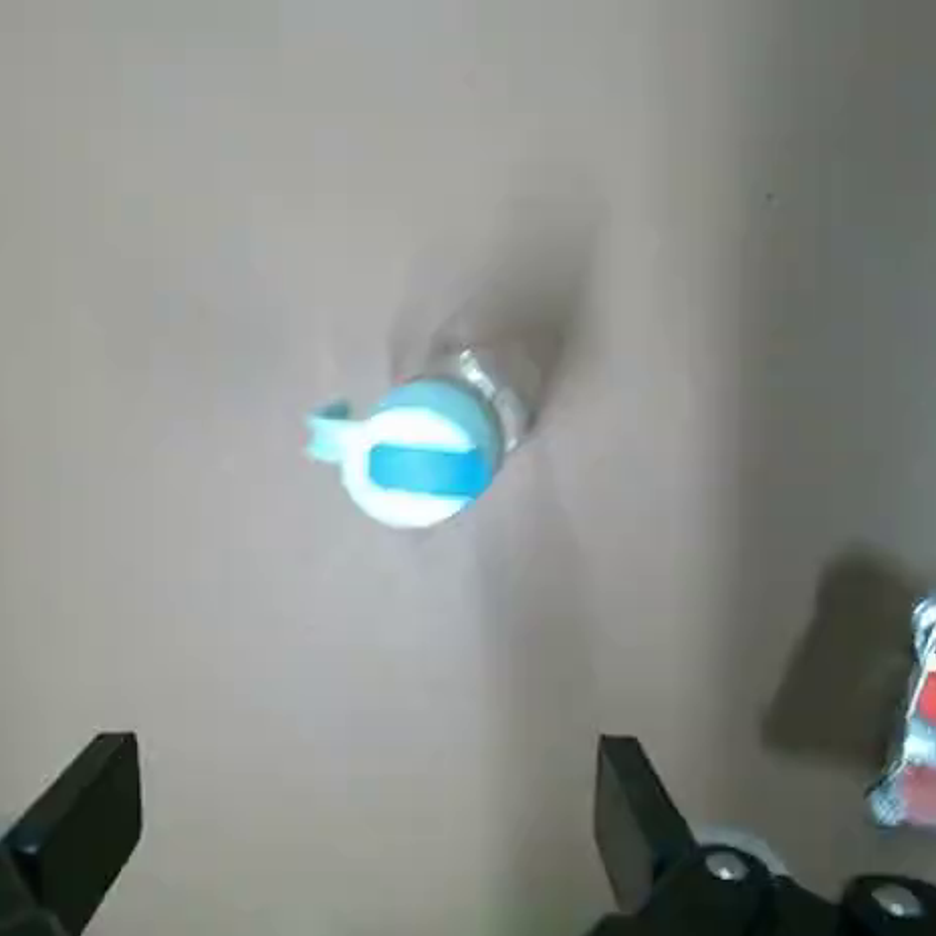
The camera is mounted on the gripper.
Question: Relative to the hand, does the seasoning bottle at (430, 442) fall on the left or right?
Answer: Right

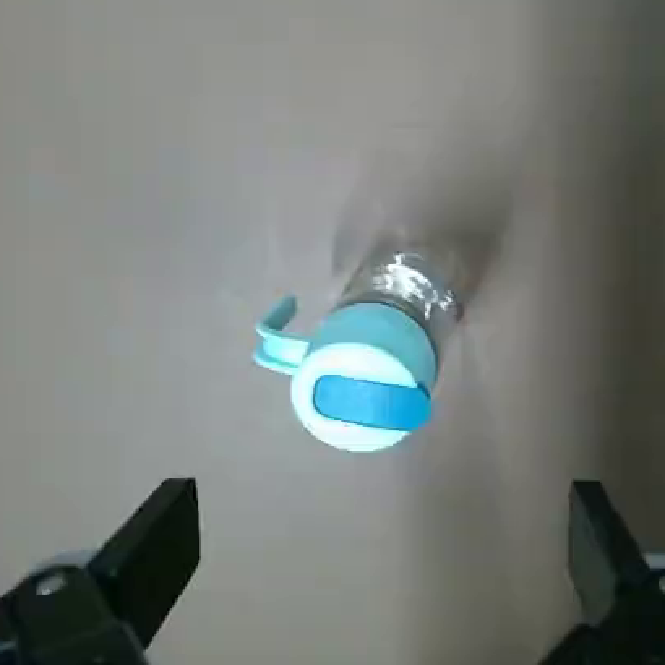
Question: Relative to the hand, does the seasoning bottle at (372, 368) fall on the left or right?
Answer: Left

